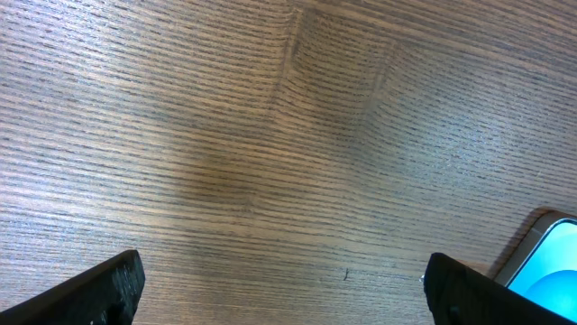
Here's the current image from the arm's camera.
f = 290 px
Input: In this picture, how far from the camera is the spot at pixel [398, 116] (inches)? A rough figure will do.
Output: 5 in
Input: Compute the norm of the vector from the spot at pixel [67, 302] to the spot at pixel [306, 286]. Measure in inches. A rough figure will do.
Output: 4 in
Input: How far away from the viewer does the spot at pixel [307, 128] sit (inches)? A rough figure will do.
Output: 5 in
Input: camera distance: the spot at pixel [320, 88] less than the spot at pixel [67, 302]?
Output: no
